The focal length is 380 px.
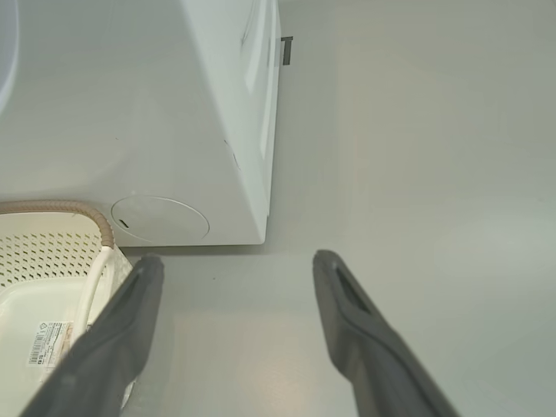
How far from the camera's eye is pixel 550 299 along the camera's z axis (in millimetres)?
408

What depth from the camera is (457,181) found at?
501mm

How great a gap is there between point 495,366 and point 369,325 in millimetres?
375

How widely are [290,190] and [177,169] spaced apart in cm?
21.6

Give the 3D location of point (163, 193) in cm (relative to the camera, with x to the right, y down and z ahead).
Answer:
(-11.4, -1.5, 36.6)

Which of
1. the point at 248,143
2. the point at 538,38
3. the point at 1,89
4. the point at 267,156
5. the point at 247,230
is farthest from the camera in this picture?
the point at 538,38

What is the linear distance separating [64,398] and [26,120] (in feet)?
0.973

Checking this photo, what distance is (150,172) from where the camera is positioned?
338 millimetres

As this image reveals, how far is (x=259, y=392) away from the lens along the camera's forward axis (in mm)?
384

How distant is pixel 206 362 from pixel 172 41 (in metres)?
0.328

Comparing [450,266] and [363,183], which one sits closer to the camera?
[450,266]

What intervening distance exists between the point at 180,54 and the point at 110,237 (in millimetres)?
189

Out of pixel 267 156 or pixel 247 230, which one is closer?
pixel 247 230

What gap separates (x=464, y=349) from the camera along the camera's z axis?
0.388 m

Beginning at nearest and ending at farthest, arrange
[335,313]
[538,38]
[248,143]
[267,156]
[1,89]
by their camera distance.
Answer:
[335,313] → [1,89] → [248,143] → [267,156] → [538,38]

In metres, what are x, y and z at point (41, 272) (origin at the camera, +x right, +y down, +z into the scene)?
(-0.317, 0.086, 0.475)

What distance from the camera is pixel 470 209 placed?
0.477 m

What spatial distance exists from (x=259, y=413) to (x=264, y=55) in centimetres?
41.4

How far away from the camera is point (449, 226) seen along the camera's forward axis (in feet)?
1.535

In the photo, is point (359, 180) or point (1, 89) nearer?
point (1, 89)

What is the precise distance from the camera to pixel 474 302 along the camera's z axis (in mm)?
414

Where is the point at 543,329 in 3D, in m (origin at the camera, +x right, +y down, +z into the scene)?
(0.262, 0.120, 0.392)

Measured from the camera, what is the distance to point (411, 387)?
0.067 m
